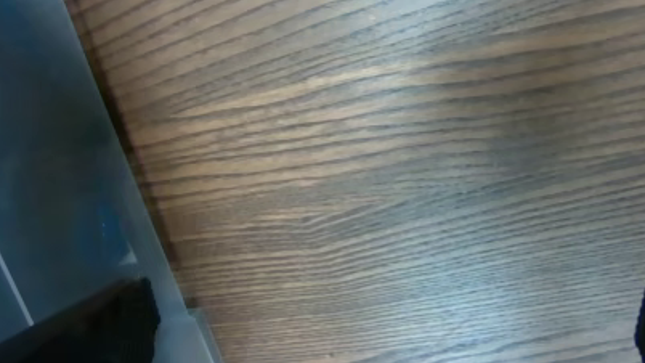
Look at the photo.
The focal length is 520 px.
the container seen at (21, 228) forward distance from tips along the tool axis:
11 cm.
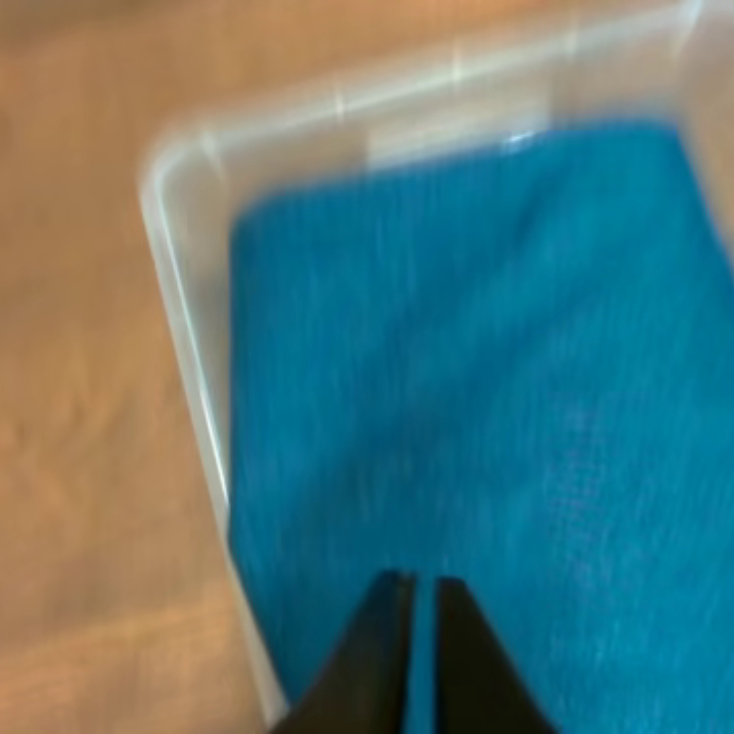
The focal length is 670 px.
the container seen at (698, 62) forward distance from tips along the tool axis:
40 cm.
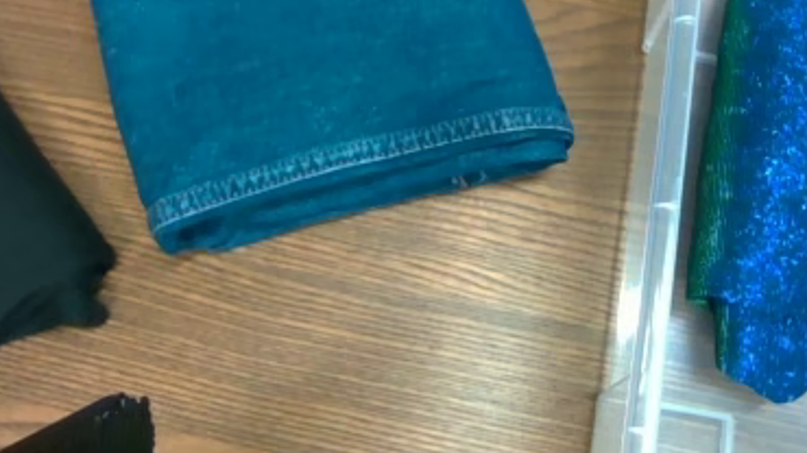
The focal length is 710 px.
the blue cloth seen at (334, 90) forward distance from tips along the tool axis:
26 cm.
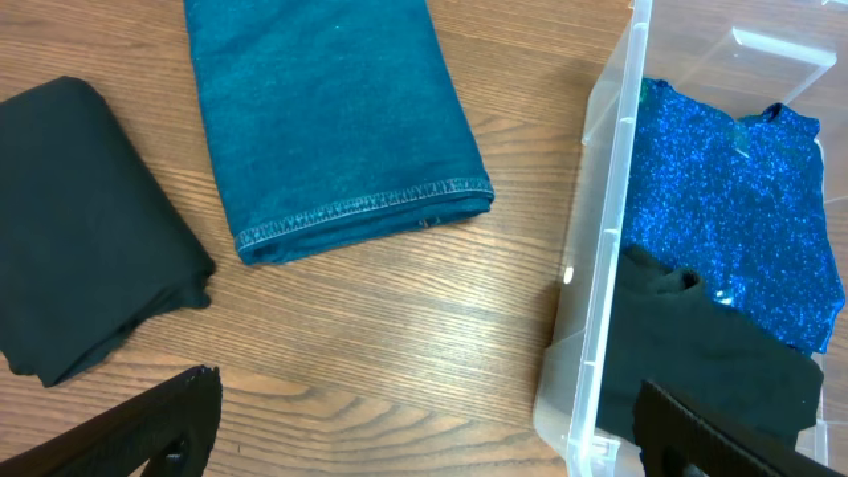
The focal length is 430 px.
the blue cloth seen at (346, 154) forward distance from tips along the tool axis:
27 cm.
